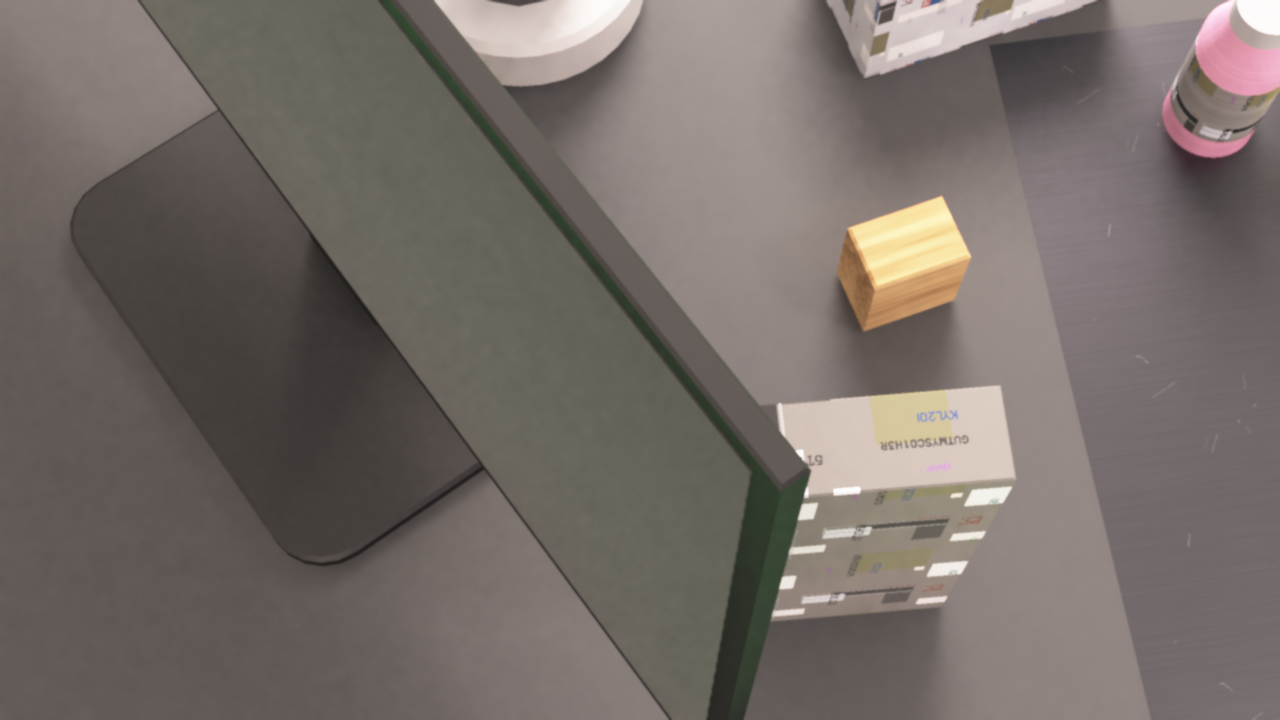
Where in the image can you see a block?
[902,263]

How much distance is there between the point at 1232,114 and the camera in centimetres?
89.1

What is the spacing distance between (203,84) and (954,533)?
36.3 centimetres

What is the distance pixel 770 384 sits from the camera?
88.7 cm

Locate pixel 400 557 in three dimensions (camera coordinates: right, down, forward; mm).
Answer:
(-105, 86, 857)

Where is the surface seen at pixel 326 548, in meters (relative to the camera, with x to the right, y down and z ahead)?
(-0.135, 0.081, 0.848)

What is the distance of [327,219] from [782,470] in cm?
37.6

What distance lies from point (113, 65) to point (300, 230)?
135mm

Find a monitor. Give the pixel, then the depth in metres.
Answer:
[465, 312], 0.600 metres

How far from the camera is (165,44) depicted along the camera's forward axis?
95.0 centimetres

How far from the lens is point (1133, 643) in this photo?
33.22 inches

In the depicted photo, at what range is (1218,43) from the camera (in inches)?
33.99

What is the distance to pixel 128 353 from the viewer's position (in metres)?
0.89

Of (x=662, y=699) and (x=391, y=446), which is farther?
(x=391, y=446)

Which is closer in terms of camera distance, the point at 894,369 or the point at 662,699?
the point at 662,699

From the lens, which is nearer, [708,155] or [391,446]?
[391,446]

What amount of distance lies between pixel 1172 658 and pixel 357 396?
0.37m

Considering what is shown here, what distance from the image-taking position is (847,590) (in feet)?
2.65

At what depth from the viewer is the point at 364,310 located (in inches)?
34.98
